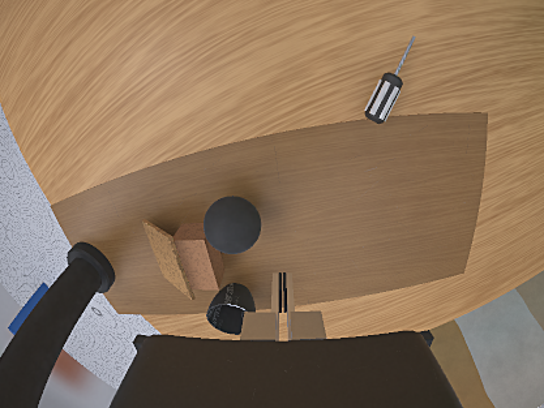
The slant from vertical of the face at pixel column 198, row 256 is 90°.
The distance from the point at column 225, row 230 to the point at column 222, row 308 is 0.158 metres.
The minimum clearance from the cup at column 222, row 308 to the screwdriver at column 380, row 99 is 0.236 metres.
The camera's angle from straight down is 26°.
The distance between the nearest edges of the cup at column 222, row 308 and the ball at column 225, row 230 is 0.067 metres.
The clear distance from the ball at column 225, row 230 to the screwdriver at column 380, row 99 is 0.132 metres.
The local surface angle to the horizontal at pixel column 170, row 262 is 35°.
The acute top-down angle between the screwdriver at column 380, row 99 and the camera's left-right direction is 69°.
